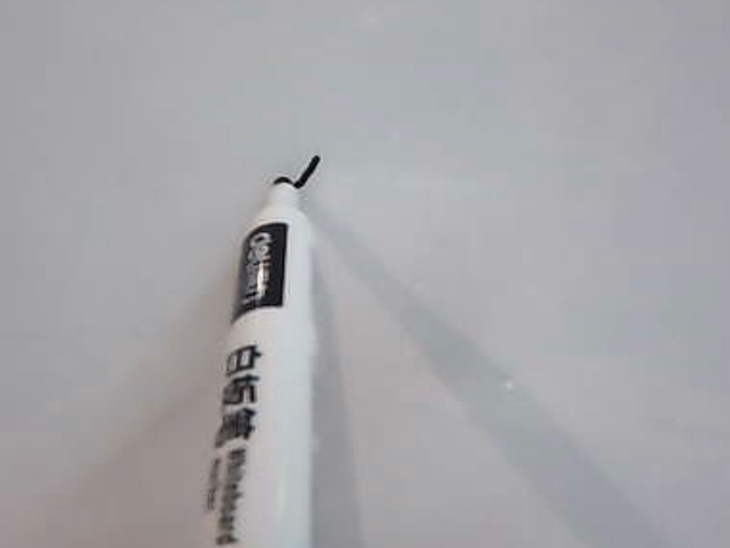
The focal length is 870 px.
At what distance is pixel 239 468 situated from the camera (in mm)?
115

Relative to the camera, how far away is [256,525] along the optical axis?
10.7cm

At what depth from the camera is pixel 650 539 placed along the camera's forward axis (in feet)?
0.619

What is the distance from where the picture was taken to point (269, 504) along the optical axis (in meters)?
0.110

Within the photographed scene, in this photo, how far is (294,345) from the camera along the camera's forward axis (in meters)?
0.139

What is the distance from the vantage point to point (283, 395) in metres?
0.128

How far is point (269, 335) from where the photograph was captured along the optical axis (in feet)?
0.454
